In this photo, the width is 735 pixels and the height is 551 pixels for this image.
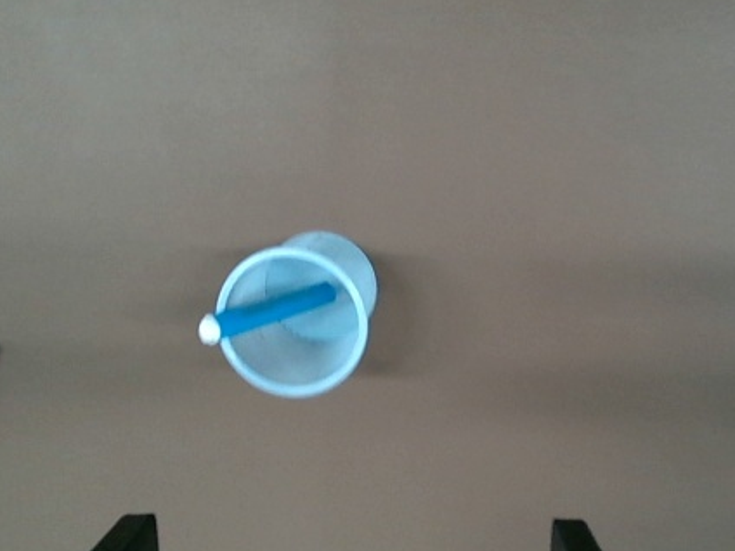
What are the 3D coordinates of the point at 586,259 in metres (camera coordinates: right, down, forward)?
(0.156, -0.012, 0.469)

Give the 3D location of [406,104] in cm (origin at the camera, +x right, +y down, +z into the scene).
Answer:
(2.7, -11.6, 46.0)

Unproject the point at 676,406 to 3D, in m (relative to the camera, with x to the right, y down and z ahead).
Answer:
(0.232, 0.098, 0.485)

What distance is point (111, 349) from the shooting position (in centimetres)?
52.1

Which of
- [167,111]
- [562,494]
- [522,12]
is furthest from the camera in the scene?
[562,494]

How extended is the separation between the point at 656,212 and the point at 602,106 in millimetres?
83

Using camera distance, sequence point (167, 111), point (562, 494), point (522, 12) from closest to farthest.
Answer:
1. point (522, 12)
2. point (167, 111)
3. point (562, 494)

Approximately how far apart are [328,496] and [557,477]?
18.0cm

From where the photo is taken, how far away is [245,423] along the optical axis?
20.60 inches

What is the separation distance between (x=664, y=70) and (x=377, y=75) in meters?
0.192

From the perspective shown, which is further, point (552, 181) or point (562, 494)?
point (562, 494)

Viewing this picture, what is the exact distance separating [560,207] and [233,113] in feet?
0.777

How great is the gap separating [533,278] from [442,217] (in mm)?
78

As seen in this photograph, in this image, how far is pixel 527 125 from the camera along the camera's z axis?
0.454 meters

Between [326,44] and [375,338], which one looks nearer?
[326,44]

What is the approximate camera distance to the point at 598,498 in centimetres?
50.7

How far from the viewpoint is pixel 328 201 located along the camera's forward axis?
48.0 cm

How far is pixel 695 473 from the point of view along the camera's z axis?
19.47 inches

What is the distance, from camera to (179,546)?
0.552 m

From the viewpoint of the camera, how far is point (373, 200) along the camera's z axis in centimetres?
47.6

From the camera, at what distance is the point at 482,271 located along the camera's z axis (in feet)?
1.571

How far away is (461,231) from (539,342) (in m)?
0.100

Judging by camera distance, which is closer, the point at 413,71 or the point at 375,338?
the point at 413,71
